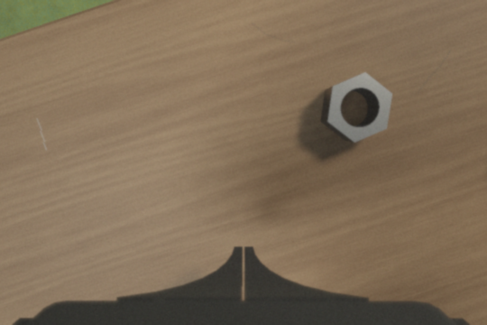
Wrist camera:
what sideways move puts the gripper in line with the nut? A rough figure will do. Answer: Looks like 6 cm to the right.
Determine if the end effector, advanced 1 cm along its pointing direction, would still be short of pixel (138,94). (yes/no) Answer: yes
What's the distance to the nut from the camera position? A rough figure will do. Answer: Looks like 15 cm.
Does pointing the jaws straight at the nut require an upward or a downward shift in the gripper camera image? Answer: Move the hand up.
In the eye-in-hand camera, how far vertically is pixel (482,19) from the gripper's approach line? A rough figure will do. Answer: Pixel (482,19) is 10 cm up.
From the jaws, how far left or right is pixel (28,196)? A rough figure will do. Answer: Roughly 10 cm to the left.
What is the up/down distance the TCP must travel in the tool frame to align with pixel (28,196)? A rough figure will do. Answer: It's 2 cm up.
